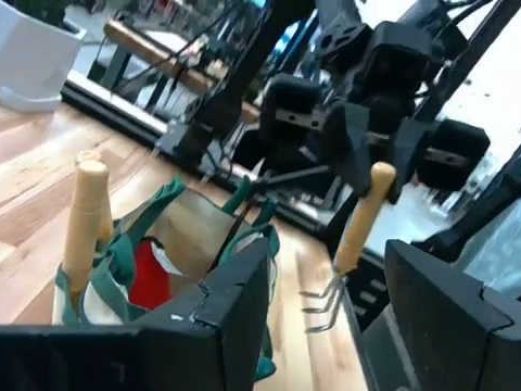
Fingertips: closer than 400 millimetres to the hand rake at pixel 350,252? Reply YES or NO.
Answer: YES
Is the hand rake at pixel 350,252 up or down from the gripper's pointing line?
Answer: down
